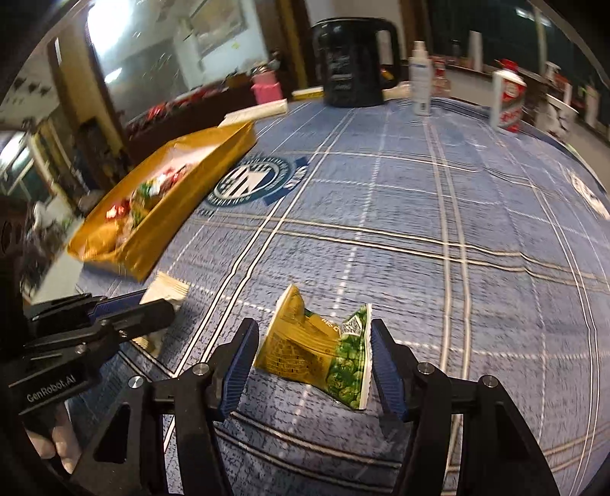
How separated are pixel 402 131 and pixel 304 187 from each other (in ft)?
0.722

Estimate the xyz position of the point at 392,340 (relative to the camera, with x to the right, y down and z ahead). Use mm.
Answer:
(36, 34, 95)

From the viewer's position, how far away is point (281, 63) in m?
1.211

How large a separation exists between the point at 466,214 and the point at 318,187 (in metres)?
0.151

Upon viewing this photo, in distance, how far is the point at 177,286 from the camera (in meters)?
0.136

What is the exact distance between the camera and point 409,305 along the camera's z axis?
136 millimetres

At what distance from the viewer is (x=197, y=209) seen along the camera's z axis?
24.7cm

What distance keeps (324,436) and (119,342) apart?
4.66 inches

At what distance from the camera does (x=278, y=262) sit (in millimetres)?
174

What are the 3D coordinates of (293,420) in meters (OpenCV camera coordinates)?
(-0.009, 0.083, 0.103)

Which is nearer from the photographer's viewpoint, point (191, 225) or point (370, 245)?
point (370, 245)

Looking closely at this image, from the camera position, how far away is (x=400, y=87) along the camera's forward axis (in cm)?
43.6

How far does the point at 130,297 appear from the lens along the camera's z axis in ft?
0.408

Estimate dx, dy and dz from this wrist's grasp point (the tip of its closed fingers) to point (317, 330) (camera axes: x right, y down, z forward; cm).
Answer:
(0.2, 0.0, -0.6)

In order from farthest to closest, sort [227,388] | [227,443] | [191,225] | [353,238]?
[191,225] > [353,238] > [227,443] > [227,388]

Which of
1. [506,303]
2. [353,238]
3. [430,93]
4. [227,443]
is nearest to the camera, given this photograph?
[227,443]

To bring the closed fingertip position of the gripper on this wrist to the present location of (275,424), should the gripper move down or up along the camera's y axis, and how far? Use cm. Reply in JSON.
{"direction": "down", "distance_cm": 4.9}

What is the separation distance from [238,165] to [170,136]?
1.195 m

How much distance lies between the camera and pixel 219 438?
0.097m

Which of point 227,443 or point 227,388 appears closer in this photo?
point 227,388

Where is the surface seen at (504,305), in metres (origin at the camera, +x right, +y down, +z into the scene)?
(0.133, 0.030, 0.119)

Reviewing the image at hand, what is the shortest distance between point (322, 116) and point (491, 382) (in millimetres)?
504

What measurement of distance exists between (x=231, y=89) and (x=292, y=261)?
1535mm

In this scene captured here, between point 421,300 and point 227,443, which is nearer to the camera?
point 227,443

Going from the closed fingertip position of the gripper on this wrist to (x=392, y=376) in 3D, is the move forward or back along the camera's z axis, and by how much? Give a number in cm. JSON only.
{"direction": "back", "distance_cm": 5.1}

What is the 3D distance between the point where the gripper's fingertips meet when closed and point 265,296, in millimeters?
44

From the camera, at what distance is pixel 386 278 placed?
5.94 inches
